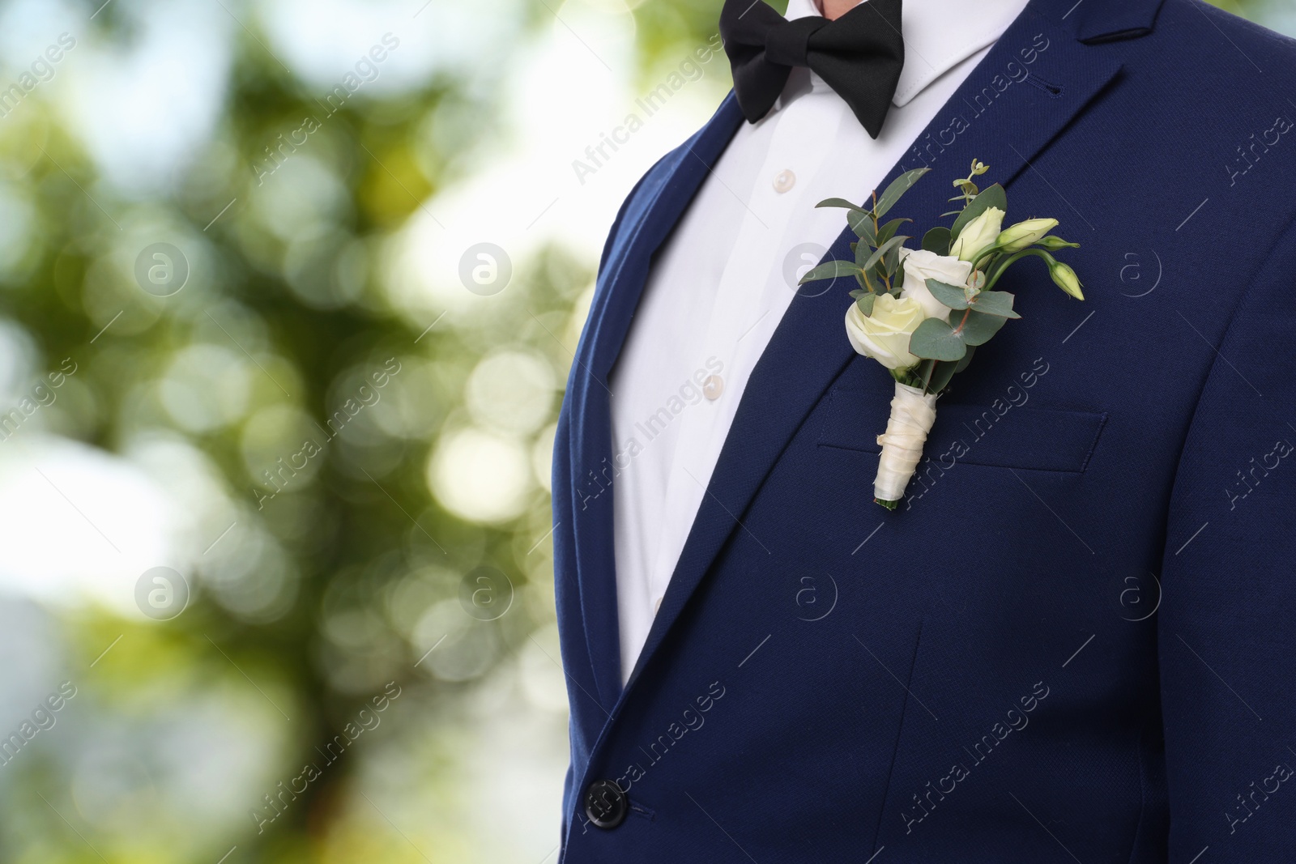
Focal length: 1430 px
the eucalyptus sprig @ (871, 245) camera depth - 0.540 m
depth reading for the boutonniere - 0.527 m
range to the white ribbon wrap - 0.534 m
the white rose @ (885, 330) depth value - 0.526 m
